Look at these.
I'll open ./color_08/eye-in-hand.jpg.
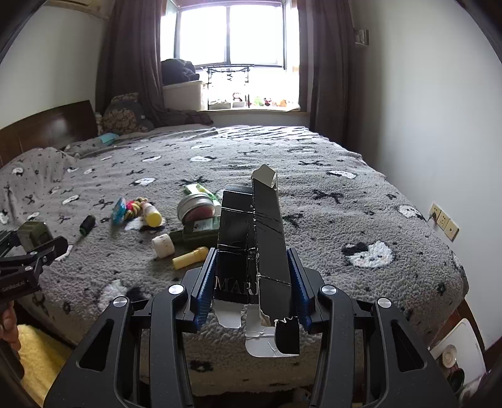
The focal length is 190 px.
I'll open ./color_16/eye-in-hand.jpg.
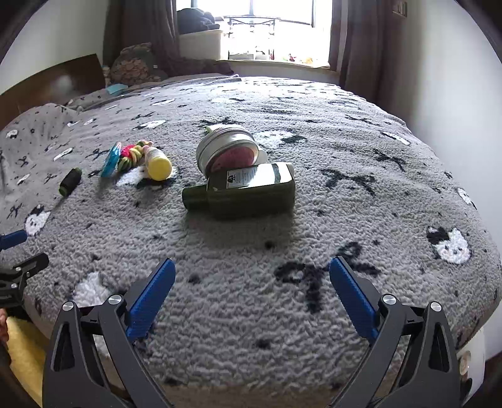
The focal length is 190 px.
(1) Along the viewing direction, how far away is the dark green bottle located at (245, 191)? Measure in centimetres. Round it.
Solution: 17 centimetres
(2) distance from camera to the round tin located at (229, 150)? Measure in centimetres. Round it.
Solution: 18 centimetres
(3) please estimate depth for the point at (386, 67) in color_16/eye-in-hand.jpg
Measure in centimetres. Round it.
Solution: 100 centimetres
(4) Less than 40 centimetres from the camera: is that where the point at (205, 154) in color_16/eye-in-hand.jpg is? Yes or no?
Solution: yes
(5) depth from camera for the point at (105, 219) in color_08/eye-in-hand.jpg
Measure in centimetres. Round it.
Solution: 36 centimetres
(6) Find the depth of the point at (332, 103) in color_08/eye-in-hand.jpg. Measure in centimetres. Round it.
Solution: 144 centimetres
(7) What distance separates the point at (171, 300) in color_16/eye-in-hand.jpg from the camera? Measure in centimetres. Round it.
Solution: 12 centimetres
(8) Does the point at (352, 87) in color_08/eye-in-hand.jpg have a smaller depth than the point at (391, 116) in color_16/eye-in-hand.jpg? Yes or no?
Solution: no
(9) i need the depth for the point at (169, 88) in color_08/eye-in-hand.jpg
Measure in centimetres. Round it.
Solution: 147 centimetres
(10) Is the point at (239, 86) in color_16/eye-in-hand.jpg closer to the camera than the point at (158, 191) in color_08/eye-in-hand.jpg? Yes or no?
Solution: no
